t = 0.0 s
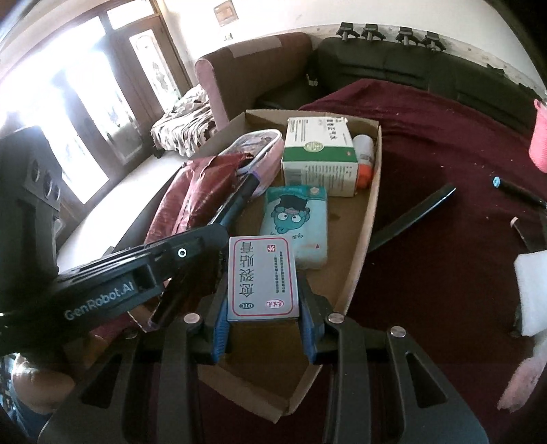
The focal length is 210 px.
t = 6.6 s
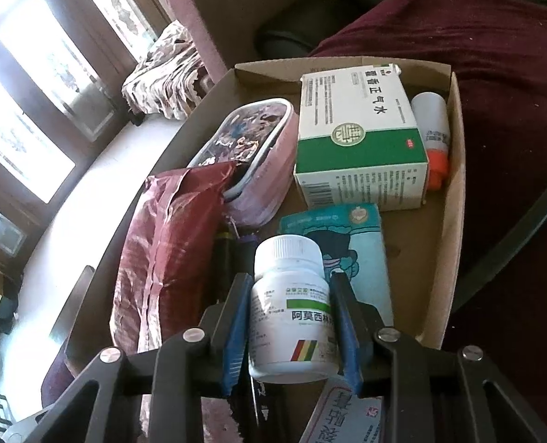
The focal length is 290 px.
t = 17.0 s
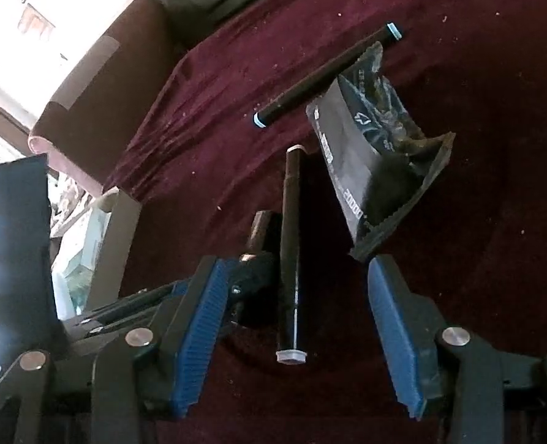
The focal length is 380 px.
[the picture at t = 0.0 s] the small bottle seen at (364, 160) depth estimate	7.2 inches.
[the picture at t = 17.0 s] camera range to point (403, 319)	3.5 inches.
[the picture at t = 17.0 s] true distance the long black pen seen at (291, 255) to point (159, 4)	78.6 inches.
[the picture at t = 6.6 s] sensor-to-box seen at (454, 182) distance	5.1 inches.
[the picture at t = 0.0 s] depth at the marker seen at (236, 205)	6.2 inches.
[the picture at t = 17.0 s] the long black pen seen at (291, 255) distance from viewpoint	8.1 inches.
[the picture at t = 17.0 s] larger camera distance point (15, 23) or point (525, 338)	Point (15, 23).
